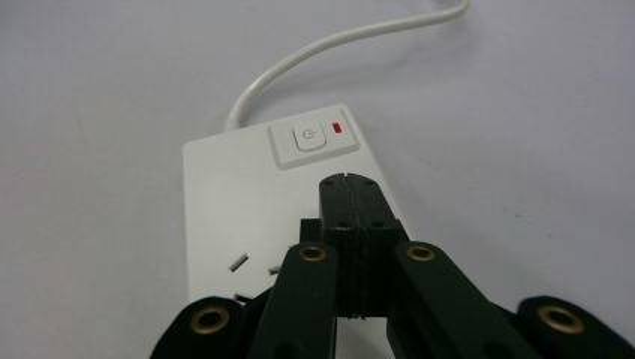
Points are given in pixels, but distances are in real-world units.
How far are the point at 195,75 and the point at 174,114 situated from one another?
3.8cm

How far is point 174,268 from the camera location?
0.15m

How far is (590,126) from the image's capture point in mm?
174

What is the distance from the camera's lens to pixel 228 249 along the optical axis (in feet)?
0.41

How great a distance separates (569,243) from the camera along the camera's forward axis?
13.9 centimetres

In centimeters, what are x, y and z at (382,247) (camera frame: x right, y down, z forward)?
(1.5, 1.6, 7.5)

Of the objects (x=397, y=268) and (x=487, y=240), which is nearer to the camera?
(x=397, y=268)

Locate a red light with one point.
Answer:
[336,127]

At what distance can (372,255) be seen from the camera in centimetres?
7.5

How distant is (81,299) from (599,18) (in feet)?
1.16

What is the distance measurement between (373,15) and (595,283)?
0.22 m

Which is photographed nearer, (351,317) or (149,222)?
(351,317)

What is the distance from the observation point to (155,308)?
13.7cm

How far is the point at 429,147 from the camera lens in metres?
0.17

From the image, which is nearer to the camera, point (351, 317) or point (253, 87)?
point (351, 317)

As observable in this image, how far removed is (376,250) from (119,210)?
14.7 centimetres

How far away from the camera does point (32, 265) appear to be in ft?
0.50

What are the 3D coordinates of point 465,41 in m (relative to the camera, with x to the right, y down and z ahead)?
(0.102, -0.096, 0.224)
